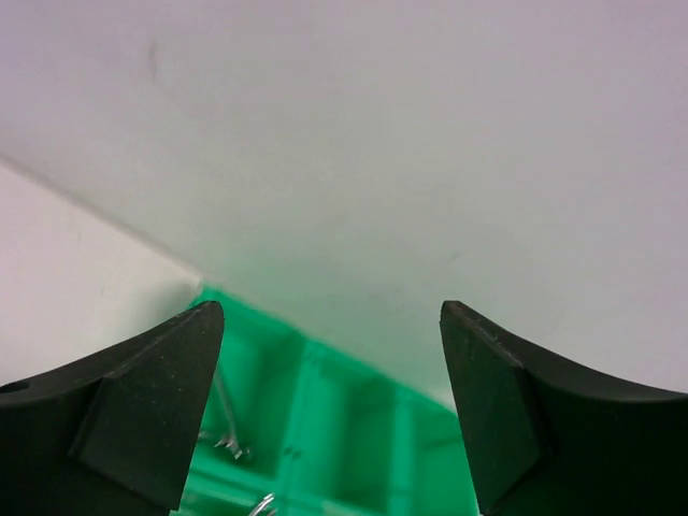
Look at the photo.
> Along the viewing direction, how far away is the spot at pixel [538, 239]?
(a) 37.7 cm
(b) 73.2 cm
a
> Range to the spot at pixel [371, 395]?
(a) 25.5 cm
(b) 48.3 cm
b
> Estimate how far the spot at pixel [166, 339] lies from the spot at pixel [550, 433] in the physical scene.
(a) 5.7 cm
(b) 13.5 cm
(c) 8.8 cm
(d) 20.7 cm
c
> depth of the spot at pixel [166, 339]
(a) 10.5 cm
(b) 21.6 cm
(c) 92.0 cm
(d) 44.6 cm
a
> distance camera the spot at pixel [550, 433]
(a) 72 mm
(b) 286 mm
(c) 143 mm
a
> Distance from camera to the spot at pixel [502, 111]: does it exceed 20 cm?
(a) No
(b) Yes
b
